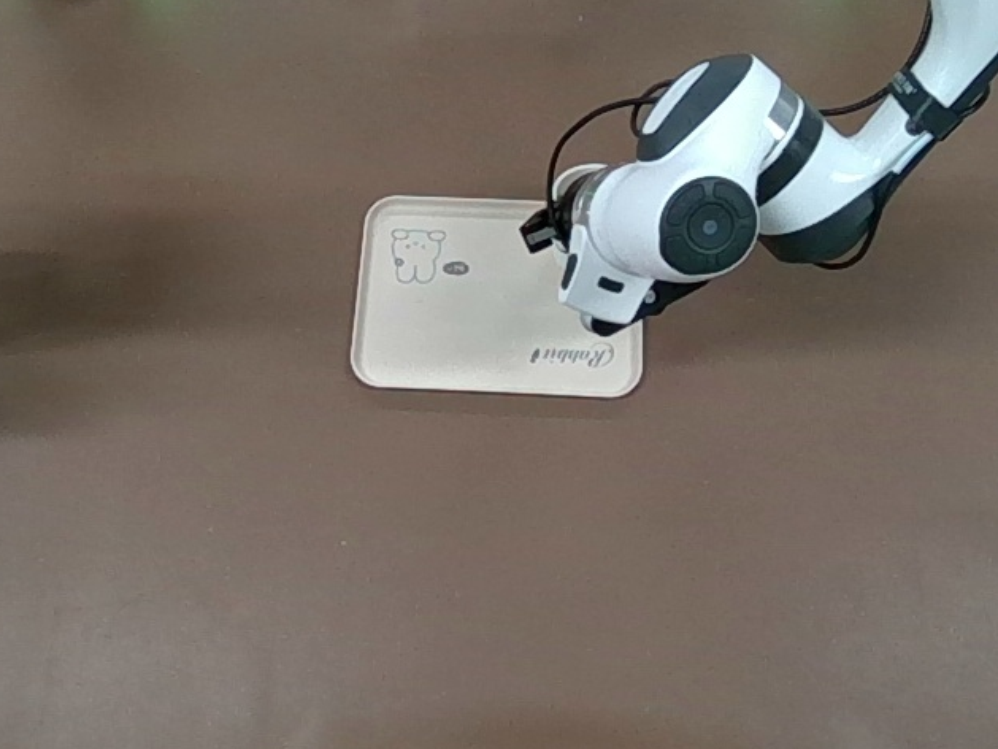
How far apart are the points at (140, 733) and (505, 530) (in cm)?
39.2
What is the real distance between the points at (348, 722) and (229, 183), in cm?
58.8
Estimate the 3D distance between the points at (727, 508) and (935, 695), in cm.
25.1
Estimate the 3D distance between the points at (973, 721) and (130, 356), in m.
0.906
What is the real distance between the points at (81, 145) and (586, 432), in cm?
66.4
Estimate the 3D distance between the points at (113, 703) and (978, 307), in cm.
96.4
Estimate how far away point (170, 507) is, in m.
1.060
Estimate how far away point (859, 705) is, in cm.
98.2
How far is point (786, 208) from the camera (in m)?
0.755
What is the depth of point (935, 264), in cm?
113.1
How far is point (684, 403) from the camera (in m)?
1.086
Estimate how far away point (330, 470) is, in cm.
107.3
